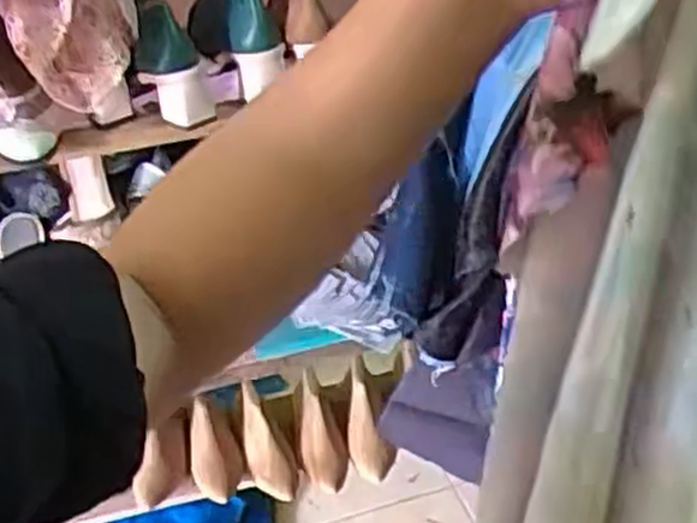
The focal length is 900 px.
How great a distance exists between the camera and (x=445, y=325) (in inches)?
35.77

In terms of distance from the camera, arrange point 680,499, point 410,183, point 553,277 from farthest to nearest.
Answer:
point 410,183 → point 553,277 → point 680,499

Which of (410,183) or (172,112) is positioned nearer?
(410,183)

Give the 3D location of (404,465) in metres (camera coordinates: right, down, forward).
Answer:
(0.105, 0.383, 1.677)

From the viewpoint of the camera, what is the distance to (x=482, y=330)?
0.91 m

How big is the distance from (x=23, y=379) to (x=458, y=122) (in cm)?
60.1

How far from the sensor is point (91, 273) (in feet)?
1.13

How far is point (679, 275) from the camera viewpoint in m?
0.30

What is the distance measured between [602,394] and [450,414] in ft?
2.98

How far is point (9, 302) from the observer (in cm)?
32.1

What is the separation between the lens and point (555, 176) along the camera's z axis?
1.066ft

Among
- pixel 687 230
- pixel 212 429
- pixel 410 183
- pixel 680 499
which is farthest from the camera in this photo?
pixel 212 429

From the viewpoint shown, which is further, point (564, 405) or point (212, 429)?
point (212, 429)

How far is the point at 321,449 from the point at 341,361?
0.603 ft

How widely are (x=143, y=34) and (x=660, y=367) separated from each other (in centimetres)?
76.0

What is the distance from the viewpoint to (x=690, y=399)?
313mm

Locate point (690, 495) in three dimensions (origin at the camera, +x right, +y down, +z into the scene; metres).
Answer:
(0.122, 0.084, 0.324)

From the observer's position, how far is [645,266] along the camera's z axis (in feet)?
1.01

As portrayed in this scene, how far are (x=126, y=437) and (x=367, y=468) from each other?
109.8 centimetres

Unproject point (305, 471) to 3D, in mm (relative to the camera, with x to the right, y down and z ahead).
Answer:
(-68, 337, 1426)

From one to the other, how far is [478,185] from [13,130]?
0.49 m

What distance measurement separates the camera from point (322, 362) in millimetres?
1542
